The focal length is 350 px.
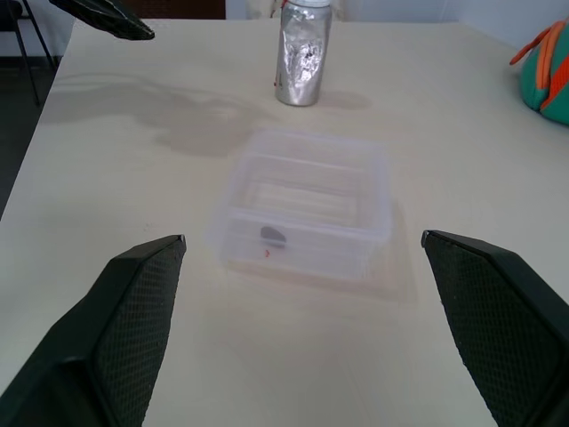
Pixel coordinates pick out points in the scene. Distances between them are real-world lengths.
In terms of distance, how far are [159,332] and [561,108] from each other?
52.1cm

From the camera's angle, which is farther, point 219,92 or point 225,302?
point 219,92

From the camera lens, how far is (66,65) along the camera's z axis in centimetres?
43.8

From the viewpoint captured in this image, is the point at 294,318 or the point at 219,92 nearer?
the point at 294,318

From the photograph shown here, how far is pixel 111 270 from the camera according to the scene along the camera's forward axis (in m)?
0.072

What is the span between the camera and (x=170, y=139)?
0.339 meters

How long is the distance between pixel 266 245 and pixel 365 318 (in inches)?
3.13

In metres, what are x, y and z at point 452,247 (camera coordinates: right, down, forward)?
(0.044, 0.010, 0.088)

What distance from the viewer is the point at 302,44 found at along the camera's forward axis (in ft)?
1.198

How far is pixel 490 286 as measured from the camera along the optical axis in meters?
0.072

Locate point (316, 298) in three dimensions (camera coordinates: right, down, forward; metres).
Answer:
(0.023, 0.055, 0.217)

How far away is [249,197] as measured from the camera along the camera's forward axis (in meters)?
0.284

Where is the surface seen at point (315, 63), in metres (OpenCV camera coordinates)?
(0.040, -0.159, 0.382)

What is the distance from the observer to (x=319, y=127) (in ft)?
1.254

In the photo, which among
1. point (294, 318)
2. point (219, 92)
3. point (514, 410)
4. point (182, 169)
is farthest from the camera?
point (219, 92)

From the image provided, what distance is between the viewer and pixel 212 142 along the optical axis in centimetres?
33.9

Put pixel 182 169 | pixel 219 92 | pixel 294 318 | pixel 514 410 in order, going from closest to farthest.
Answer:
pixel 514 410 → pixel 294 318 → pixel 182 169 → pixel 219 92

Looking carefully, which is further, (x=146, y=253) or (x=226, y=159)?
(x=226, y=159)

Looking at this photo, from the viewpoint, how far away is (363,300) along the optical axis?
0.713 feet

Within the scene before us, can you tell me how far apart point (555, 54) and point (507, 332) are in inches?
20.33

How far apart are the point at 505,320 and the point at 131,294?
7.3cm

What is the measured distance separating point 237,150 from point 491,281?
28.3 cm

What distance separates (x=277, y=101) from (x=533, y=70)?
343mm
